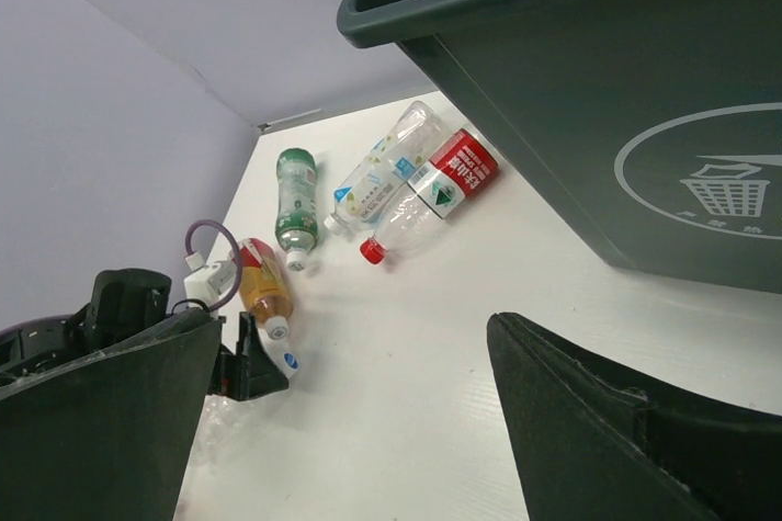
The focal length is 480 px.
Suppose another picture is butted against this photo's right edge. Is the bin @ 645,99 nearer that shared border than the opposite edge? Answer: yes
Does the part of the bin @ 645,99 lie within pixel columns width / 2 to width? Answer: yes
